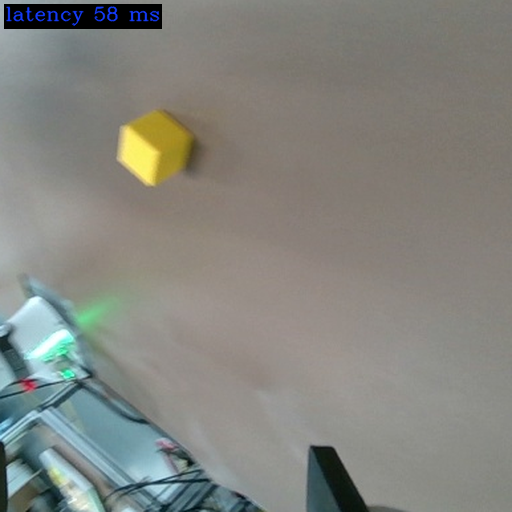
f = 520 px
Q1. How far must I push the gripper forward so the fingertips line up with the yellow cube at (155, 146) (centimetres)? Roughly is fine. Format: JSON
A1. {"estimate_cm": 35}

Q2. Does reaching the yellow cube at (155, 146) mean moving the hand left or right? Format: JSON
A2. {"estimate": "left"}

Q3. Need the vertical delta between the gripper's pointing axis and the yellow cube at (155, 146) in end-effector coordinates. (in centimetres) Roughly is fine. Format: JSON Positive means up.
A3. {"up_cm": 14}

